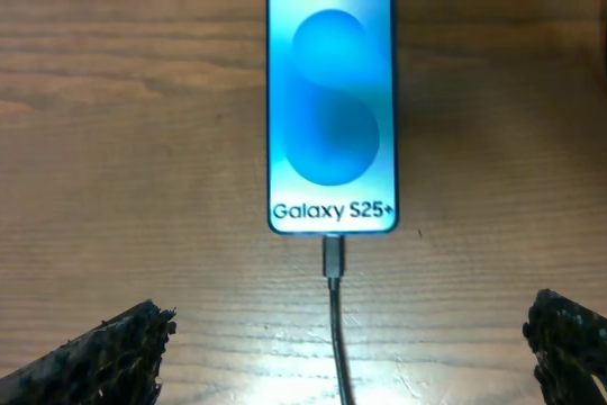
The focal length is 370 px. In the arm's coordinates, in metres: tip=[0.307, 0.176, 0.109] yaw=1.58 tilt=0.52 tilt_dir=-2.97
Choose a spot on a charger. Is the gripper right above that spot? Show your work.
Charger: at (334, 258)
Spot straight below the gripper: (356, 278)
Offset right in the picture ≈ -0.013 m
Offset up in the picture ≈ 0.012 m
Picture right, in the arm's axes = (cos(yaw), sin(yaw)) = (cos(1.58), sin(1.58)) = (-0.009, 1.000)
Picture up, in the arm's axes = (-sin(yaw), cos(yaw)) = (-1.000, -0.009)
Move = offset right · picture right + offset up · picture up = -0.013 · (-0.009, 1.000) + 0.012 · (-1.000, -0.009) = (-0.012, -0.013) m
New position = tip + move = (0.307, 0.176) + (-0.012, -0.013) = (0.295, 0.163) m
Length of the move = √((-0.012)² + (-0.013)²) = 0.018 m
Lined up (within 0.02 m)? 0.018 < 0.02, so yes
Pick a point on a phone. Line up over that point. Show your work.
Phone: at (332, 113)
Spot straight below the gripper: (356, 278)
Offset right in the picture ≈ -0.014 m
Offset up in the picture ≈ 0.095 m
Picture right, in the arm's axes = (cos(yaw), sin(yaw)) = (cos(1.58), sin(1.58)) = (-0.009, 1.000)
Picture up, in the arm's axes = (-sin(yaw), cos(yaw)) = (-1.000, -0.009)
Move = offset right · picture right + offset up · picture up = -0.014 · (-0.009, 1.000) + 0.095 · (-1.000, -0.009) = (-0.095, -0.015) m
New position = tip + move = (0.307, 0.176) + (-0.095, -0.015) = (0.212, 0.161) m
Length of the move = √((-0.095)² + (-0.015)²) = 0.096 m
Already lined up (within 0.02 m)? 0.096 ≥ 0.02, so no
